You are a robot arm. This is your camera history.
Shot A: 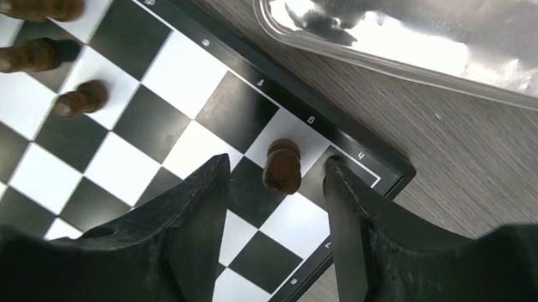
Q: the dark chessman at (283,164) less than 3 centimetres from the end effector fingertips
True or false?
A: true
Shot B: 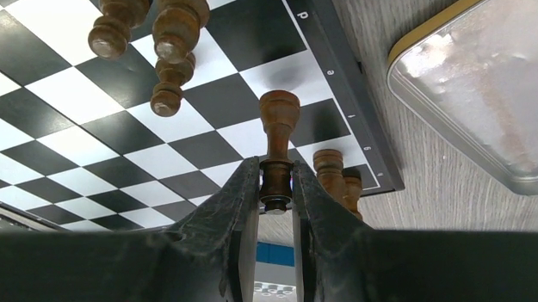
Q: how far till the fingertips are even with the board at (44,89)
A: Something like 3.8 centimetres.
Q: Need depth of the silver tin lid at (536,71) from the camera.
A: It's 17.7 centimetres away.
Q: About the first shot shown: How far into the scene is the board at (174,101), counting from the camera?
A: 18.8 centimetres from the camera.
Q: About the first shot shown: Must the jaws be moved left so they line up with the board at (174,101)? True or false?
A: true
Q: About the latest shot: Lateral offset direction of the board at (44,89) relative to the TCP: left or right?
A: Confirmed: left.
